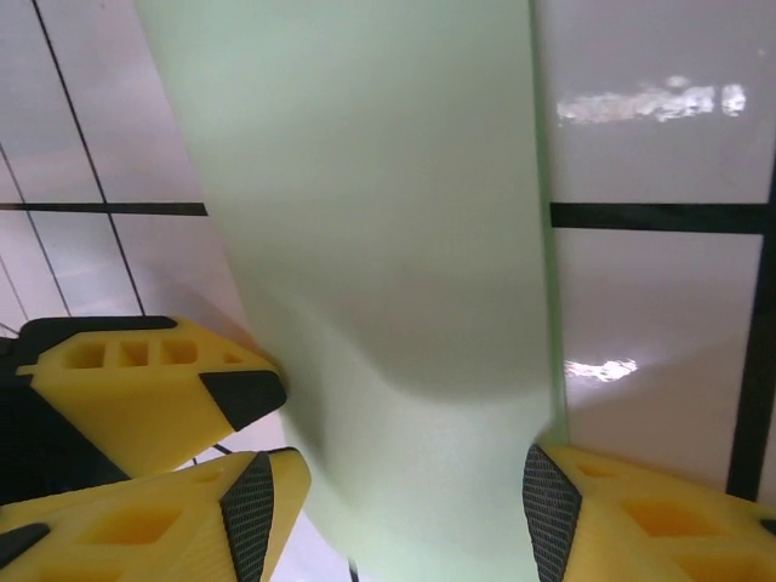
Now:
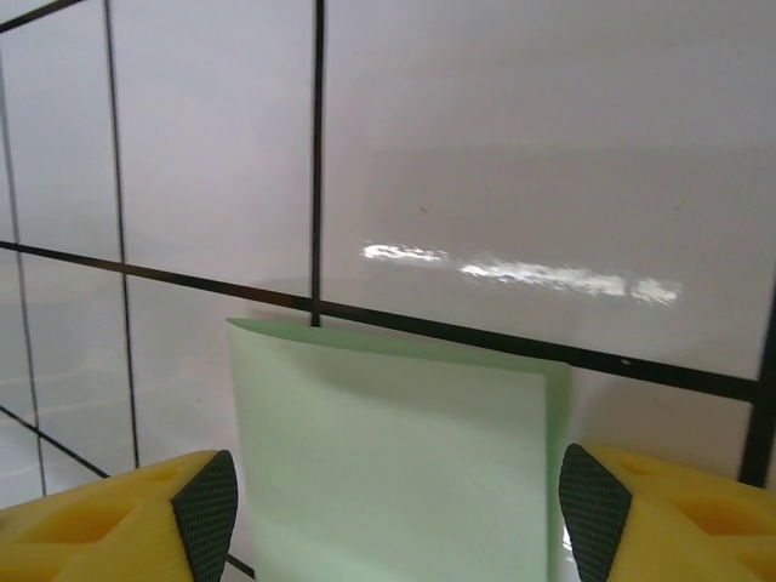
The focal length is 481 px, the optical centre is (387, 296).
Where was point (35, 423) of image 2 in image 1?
[21, 198]
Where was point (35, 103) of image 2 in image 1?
out of view
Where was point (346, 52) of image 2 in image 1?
out of view
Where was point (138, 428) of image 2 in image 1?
[78, 113]
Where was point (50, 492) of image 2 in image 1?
[56, 270]
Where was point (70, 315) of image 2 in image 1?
out of view
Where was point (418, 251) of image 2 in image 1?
out of view
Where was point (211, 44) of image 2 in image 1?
out of view
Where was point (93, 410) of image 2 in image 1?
[44, 130]
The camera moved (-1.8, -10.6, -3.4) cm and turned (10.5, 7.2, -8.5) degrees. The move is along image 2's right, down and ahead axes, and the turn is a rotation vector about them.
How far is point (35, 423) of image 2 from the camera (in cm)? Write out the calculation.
In image 1: (21, 198)
Lens distortion: small
With the camera's turn undone = (21, 198) rotated by (-10.5, -7.2, 8.5) degrees = (-56, 220)
Disparity in y = 220 - 423 = -203 px
Pixels from centre = 220 - 296 = -76 px
Depth = (focal length × move down - pixels from centre × move ahead) / disparity = (481 × (-10.6) - (-76) × (-3.4)) / (-203) = (-5098.6 - 258.4) / (-203) = -5357 / (-203) = 26.4 cm
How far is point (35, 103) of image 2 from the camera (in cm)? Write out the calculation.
In image 1: out of view, so can't triangulate
Depth ≈ 20.7 cm
